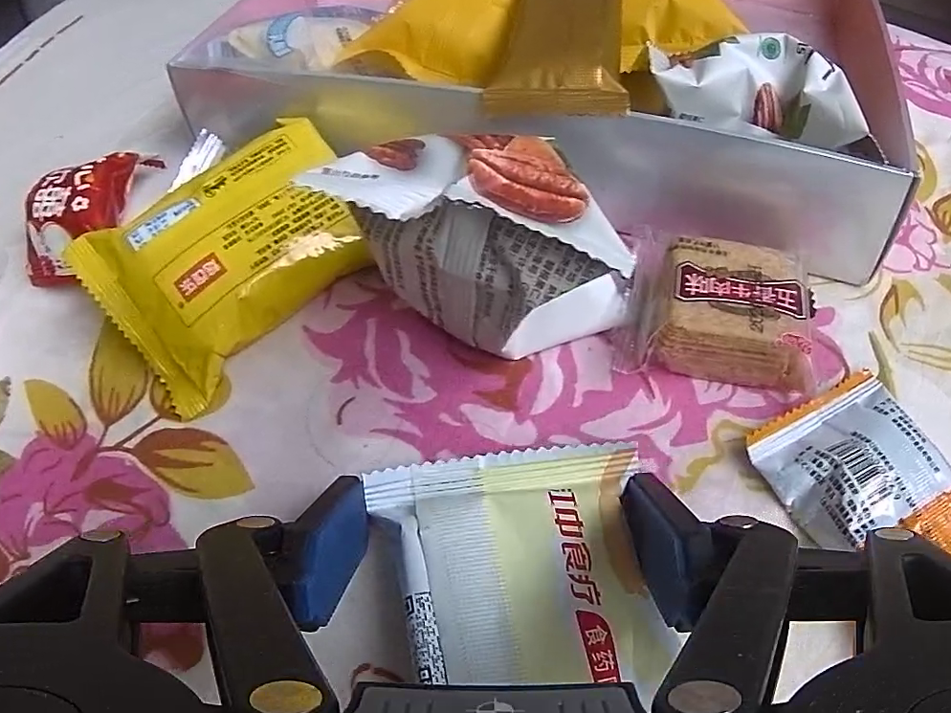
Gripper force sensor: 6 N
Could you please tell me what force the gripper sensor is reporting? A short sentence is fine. The gripper force sensor is reporting 6 N.
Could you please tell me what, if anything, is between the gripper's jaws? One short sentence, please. The gripper has a pale yellow and white packet with red Chinese writing between its jaws.
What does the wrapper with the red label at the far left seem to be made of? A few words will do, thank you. Thin, shiny plastic film
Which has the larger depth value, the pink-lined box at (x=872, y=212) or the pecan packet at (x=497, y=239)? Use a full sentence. Of the pink-lined box at (x=872, y=212) and the pecan packet at (x=497, y=239), the one with the larger depth is the pink-lined box.
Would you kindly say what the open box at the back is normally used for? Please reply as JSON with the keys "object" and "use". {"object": "open box", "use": "holding and storing items"}
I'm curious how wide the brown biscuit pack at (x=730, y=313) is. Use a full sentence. A grasp on the brown biscuit pack at (x=730, y=313) requires a jaw opening of about 48 mm.
